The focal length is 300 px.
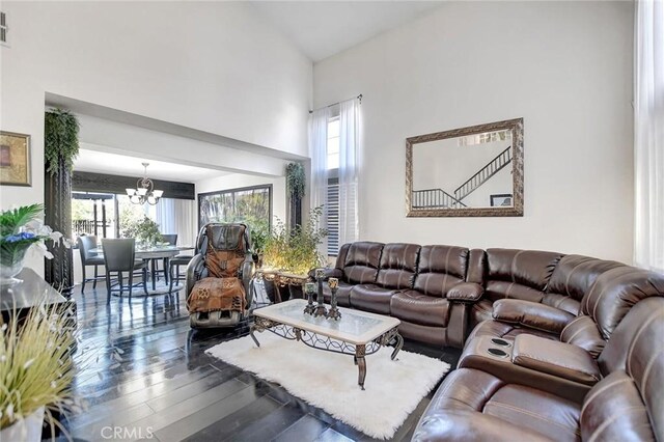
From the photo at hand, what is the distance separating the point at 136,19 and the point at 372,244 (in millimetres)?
3827

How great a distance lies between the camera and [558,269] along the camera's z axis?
275 cm

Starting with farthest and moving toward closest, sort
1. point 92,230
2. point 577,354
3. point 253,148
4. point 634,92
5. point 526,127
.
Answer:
1. point 92,230
2. point 253,148
3. point 526,127
4. point 634,92
5. point 577,354

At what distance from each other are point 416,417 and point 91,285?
21.8 feet

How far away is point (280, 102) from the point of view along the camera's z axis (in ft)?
16.3

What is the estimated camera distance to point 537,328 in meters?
2.23

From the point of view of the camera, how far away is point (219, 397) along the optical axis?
84.5 inches

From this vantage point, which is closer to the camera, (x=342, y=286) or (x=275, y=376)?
(x=275, y=376)

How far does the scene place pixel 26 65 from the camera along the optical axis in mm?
2703

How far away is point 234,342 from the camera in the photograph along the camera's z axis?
121 inches

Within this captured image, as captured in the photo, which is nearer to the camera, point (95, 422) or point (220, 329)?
point (95, 422)

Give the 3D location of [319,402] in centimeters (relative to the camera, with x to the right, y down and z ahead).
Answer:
(-9, 123, 206)

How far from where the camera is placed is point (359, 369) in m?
2.21

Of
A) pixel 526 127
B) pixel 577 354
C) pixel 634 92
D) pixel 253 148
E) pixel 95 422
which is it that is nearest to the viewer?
pixel 577 354

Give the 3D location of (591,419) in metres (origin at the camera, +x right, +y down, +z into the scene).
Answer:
(0.89, 0.68, 1.05)

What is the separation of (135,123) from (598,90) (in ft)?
16.8

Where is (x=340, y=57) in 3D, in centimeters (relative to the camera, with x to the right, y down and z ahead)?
(15, -277, 517)

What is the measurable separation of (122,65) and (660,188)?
4885 mm

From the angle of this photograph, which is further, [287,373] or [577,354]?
[287,373]

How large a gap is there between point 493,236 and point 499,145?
1.09m

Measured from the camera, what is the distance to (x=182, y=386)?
2.29 m

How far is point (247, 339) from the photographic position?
3.15 meters

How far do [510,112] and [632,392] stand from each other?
335 cm
